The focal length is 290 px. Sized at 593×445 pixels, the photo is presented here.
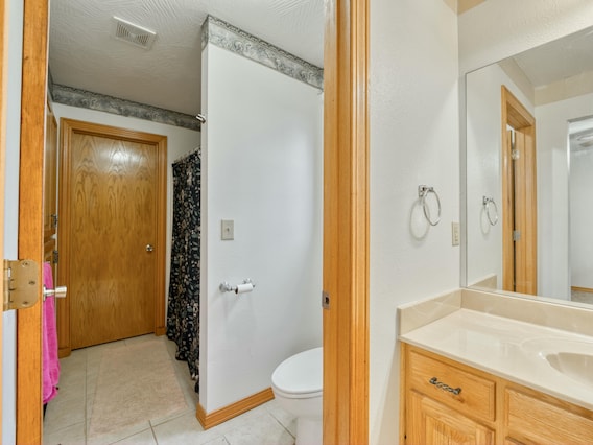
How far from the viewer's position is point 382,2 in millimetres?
1016

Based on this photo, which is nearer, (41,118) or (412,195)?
(41,118)

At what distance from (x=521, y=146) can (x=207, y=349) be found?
195 centimetres

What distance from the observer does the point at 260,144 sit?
193 centimetres

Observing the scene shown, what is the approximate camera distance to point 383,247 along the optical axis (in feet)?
3.32

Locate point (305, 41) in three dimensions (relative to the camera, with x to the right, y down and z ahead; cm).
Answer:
(6, -124, 198)

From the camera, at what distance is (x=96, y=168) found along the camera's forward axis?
2.82 metres

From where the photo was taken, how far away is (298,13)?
172cm

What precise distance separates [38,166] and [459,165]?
1.54 m

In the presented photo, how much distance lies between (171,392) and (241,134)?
1.86m

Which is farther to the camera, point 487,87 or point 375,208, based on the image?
point 487,87

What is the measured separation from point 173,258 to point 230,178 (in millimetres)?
1591

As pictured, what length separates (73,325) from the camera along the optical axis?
2.74m

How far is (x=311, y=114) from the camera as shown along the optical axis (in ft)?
7.37

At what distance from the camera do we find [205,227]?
5.66ft

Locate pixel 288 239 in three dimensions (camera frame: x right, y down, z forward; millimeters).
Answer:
(-56, 125, 2108)

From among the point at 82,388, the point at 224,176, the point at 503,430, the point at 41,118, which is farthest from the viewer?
the point at 82,388

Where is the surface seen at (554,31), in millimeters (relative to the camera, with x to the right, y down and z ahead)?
(1050, -774, 1163)

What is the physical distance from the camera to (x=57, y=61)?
2212 millimetres

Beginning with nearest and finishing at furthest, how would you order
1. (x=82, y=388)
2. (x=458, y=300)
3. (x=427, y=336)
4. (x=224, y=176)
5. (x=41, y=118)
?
(x=41, y=118) → (x=427, y=336) → (x=458, y=300) → (x=224, y=176) → (x=82, y=388)

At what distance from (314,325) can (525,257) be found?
1.47 metres

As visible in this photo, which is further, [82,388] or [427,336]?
[82,388]

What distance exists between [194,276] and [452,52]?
6.95 ft
